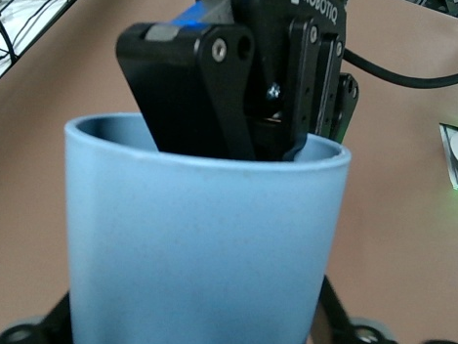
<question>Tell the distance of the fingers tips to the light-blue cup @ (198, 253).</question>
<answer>The fingertips are 3.5 in from the light-blue cup @ (198, 253).</answer>
